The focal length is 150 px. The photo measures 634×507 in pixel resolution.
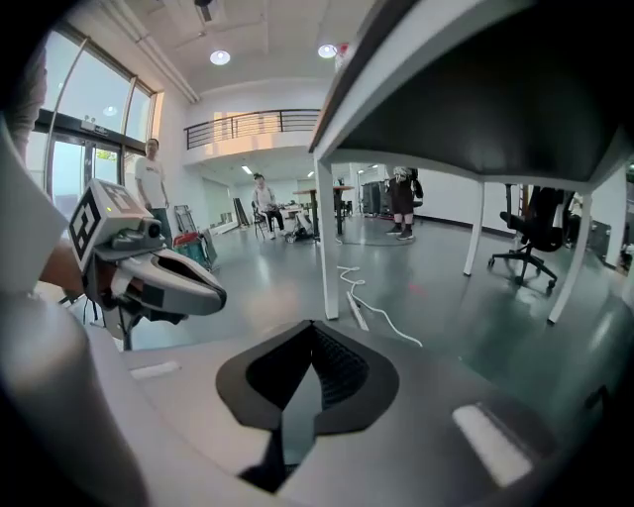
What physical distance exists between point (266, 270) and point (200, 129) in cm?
543.2

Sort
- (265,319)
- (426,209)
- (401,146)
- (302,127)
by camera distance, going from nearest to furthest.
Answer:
(401,146), (265,319), (426,209), (302,127)

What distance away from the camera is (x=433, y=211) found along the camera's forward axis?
3085 mm

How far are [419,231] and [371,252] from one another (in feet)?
4.606

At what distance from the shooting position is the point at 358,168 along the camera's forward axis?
170.07 inches

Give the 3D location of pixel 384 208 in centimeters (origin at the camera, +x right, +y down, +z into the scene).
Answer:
(191.1, -107.0, 373.7)

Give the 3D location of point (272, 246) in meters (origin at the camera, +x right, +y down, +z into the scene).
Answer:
(-0.599, -0.035, 2.196)

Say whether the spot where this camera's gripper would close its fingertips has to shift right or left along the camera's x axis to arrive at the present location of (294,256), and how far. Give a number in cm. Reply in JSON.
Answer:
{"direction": "left", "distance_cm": 19.7}

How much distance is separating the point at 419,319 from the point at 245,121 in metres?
5.851

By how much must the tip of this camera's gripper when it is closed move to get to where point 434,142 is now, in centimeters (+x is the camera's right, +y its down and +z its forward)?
(38.8, -38.8, 23.2)

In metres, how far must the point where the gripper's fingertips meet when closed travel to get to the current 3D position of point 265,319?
0.744

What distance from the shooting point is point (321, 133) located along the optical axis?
1.204ft

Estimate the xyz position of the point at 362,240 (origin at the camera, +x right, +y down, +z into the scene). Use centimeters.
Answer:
(67.0, -11.4, 201.3)

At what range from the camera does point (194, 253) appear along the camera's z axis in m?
1.290

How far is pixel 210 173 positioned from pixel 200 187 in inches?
33.51

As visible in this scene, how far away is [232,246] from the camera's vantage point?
2.492 m

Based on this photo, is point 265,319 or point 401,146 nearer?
point 401,146

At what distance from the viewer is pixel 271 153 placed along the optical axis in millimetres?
4408

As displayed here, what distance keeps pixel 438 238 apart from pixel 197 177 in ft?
22.661

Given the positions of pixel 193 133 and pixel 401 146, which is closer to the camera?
pixel 401 146

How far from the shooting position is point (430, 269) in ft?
3.338

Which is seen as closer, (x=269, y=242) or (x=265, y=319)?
(x=265, y=319)

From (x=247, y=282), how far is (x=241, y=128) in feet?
16.404

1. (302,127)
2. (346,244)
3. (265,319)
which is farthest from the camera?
(302,127)

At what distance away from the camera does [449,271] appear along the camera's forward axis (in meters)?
0.944

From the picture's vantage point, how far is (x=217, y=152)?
11.804 feet

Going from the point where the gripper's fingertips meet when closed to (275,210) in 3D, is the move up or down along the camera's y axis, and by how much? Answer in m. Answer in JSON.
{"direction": "up", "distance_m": 0.742}
